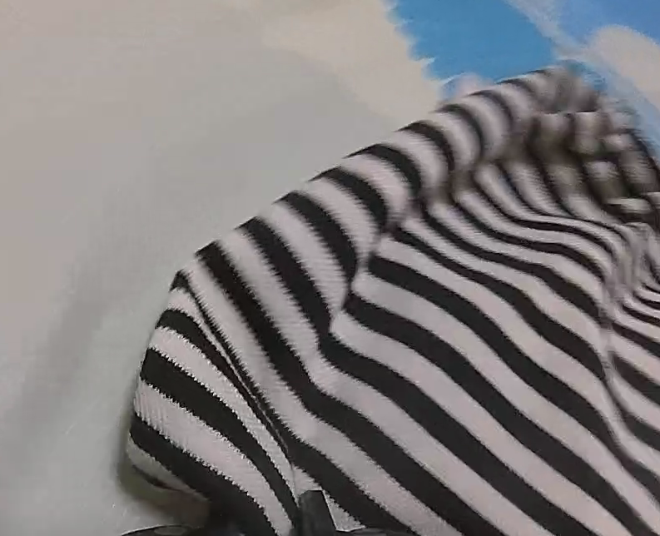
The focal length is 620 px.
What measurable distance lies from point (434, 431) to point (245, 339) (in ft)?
0.199

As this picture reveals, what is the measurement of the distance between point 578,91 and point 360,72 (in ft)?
0.324

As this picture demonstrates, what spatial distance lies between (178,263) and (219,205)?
0.092 feet

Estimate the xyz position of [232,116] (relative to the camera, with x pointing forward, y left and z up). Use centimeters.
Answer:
(23.7, 3.7, 6.0)

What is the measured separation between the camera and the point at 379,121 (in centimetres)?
26.5

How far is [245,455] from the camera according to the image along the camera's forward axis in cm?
14.2

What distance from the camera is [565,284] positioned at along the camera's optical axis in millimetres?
214

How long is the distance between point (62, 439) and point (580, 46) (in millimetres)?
394

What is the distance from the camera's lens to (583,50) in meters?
0.383

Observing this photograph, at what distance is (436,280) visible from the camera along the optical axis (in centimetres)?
20.2

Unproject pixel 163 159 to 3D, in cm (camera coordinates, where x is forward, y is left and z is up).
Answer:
(21.6, 5.9, 4.0)

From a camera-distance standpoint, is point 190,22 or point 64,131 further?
point 190,22

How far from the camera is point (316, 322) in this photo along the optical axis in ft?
0.591

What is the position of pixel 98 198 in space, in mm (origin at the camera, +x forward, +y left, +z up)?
(199, 78, 25)

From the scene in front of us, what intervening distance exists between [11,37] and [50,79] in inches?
1.28

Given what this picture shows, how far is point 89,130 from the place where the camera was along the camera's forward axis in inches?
8.29

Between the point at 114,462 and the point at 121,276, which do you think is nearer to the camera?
the point at 114,462

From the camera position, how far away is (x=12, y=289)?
6.86 inches

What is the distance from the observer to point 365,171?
7.92 inches

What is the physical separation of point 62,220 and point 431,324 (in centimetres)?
12.4

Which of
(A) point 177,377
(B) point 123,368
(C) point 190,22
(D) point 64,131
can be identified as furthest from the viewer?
(C) point 190,22

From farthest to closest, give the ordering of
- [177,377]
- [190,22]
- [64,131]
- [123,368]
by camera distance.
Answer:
[190,22] → [64,131] → [123,368] → [177,377]

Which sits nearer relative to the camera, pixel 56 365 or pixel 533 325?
pixel 56 365
